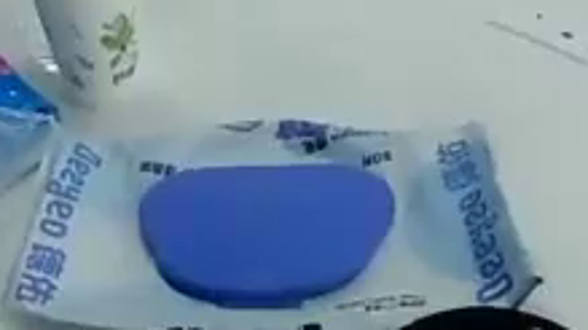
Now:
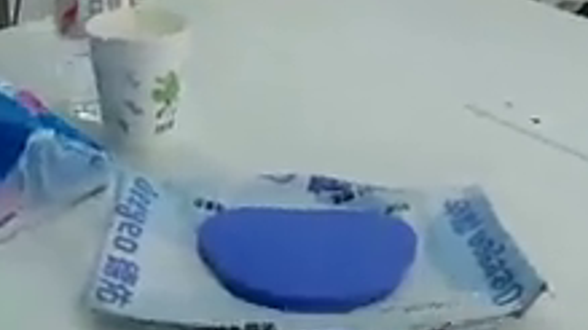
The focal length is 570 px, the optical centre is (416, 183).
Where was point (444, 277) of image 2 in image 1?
[422, 258]
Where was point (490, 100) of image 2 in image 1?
[516, 12]
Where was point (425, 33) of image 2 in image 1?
out of view
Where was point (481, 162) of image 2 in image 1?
[497, 87]
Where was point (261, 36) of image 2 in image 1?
out of view
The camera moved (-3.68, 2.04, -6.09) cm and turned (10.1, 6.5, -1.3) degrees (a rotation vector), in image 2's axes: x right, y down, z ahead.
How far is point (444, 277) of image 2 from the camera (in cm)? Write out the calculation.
Same point in image 1: (422, 258)
Lens distortion: small
Without the rotation = (422, 258) rotated by (-10.1, -6.5, 1.3) degrees = (353, 364)
Disparity in x = 353 − 444 = -91 px
Pixels from centre = 353 − 416 = -63 px
Depth = (focal length × move right − pixels from centre × move ahead) ÷ disparity = (570 × (-3.68) − (-63) × (-6.09)) ÷ (-91) = (-2097.6 − 383.67) ÷ (-91) = -2481.27 ÷ (-91) = 27.3 cm
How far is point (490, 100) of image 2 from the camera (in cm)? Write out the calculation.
Same point in image 1: (516, 12)
Lens distortion: too large to triangulate
Estimated depth ≈ 51.6 cm
